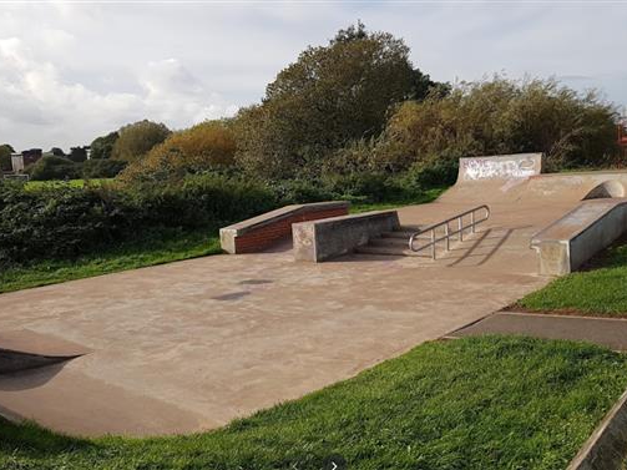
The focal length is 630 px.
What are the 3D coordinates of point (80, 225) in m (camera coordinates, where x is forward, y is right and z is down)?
(14.82, -5.43, -0.23)

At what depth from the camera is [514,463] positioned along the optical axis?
3.60m

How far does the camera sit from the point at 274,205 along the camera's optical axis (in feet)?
62.6

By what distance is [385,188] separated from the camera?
22.0 m

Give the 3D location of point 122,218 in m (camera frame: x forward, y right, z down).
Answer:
(15.56, -4.67, -0.40)

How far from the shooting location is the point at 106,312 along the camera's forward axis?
9.36m

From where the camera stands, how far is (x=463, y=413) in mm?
4282

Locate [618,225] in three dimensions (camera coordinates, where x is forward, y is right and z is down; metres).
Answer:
(11.21, 5.41, -0.18)

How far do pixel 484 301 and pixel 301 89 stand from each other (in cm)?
2409

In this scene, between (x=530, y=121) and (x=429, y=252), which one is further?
(x=530, y=121)

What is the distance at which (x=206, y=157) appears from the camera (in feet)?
117

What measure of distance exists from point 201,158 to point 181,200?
15021 mm

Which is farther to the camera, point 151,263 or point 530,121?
point 530,121

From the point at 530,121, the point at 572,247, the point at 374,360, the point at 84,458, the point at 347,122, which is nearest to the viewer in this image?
the point at 84,458

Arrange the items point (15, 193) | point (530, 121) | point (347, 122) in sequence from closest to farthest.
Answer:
1. point (15, 193)
2. point (530, 121)
3. point (347, 122)

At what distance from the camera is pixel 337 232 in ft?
43.6

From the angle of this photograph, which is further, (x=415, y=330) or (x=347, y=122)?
(x=347, y=122)

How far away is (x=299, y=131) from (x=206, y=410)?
84.8 feet

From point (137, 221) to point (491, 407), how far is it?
1283 cm

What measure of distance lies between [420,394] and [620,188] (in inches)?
559

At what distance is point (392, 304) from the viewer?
28.7 feet

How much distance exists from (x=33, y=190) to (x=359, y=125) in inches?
746

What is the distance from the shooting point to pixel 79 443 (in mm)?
4214
